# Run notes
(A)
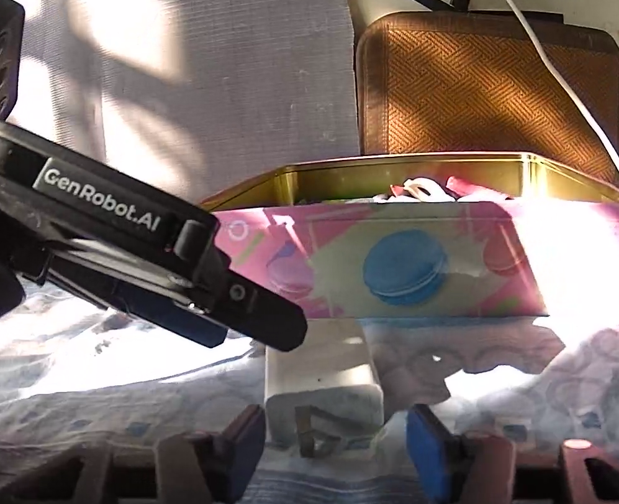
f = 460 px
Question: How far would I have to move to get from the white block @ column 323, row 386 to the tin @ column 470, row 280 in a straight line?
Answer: 13.0 cm.

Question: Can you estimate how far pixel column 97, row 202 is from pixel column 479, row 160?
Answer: 50.2 cm.

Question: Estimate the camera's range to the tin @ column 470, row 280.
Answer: 25.8 cm.

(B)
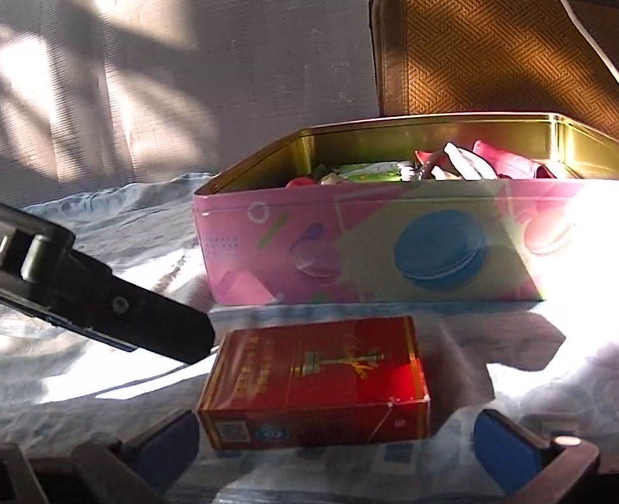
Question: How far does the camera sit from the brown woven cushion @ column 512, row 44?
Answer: 46.5 cm.

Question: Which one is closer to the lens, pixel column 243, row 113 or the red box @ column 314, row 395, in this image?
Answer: The red box @ column 314, row 395.

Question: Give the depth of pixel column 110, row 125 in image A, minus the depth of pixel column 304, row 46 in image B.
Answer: 8.5 cm.

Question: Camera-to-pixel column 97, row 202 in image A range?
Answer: 9.9 cm.

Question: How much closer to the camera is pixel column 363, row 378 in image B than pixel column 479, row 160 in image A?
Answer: 35.2 cm.

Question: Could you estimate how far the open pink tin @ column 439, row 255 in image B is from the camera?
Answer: 24.3 cm.

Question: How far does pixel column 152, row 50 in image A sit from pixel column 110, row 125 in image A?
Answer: 12.2 cm.

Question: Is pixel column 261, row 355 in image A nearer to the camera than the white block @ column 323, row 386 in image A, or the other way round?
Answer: The white block @ column 323, row 386 in image A.

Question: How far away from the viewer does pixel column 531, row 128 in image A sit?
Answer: 52.8 cm.

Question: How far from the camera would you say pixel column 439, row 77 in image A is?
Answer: 52.3 cm.

